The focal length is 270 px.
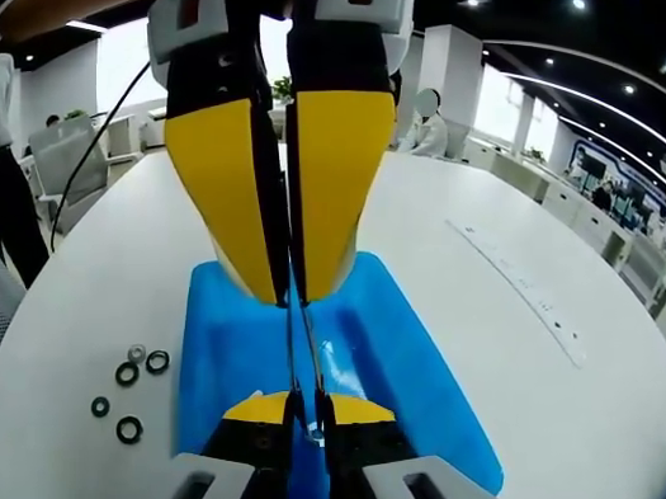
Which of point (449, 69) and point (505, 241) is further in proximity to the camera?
point (449, 69)

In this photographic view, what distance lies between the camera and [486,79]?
343.7 cm

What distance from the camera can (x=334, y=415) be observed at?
0.079 metres

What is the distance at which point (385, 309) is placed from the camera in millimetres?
164

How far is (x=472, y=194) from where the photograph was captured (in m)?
0.565

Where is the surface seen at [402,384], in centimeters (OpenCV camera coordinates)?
(4.2, 7.6, 13.7)

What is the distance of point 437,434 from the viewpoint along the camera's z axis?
0.102 m

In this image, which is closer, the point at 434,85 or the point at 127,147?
the point at 127,147

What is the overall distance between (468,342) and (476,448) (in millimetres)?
127

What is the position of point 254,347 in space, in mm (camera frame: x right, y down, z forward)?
(-52, 64, 164)

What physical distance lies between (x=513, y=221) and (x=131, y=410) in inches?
25.46

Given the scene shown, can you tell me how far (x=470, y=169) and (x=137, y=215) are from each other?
38.51 inches

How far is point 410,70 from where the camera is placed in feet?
12.175

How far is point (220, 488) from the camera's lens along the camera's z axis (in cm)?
3.9

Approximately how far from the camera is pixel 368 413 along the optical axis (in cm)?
8.1

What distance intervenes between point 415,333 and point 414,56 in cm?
504.4

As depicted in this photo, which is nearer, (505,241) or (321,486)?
(321,486)

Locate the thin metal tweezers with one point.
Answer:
(291, 344)
